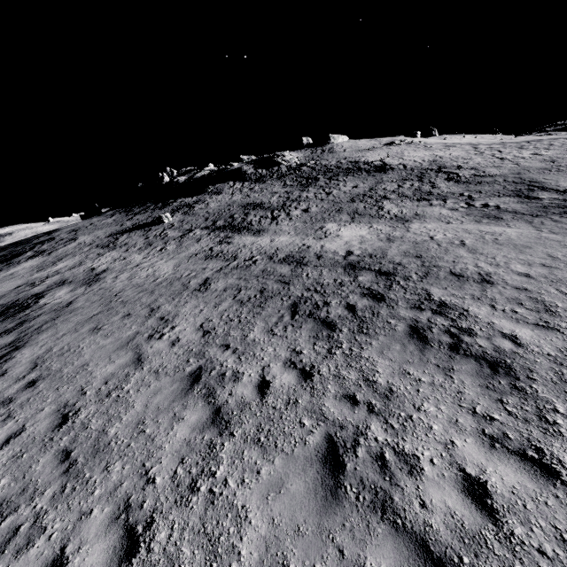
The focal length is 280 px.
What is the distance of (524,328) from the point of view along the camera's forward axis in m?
6.85

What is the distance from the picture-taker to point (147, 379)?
7613 mm

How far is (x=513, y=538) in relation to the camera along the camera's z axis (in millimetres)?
3291

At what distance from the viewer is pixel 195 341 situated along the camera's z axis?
29.7 feet

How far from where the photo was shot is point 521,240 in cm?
1196

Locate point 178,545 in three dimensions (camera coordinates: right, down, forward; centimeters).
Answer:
(-142, 353, 383)

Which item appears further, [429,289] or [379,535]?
[429,289]

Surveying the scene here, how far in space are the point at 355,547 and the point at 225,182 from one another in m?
53.3

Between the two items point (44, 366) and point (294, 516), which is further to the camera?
point (44, 366)

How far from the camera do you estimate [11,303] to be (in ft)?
58.4

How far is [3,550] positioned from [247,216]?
2699cm

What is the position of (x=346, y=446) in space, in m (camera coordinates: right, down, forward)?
(1.06, 2.73, 4.73)

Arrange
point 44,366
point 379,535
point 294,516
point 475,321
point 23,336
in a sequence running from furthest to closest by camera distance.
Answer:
point 23,336 > point 44,366 > point 475,321 > point 294,516 > point 379,535

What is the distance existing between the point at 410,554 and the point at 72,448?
6336 millimetres

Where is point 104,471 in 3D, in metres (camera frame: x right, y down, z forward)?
(-3.25, 3.41, 5.14)

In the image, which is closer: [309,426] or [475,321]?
[309,426]

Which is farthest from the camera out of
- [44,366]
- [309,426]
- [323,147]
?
[323,147]

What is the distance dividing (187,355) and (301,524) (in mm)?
5619

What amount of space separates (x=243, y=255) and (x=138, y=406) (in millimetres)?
11990

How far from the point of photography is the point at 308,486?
4234 mm

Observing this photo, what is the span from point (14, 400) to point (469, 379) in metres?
11.4

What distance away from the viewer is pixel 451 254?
38.9 ft

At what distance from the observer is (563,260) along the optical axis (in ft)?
32.0
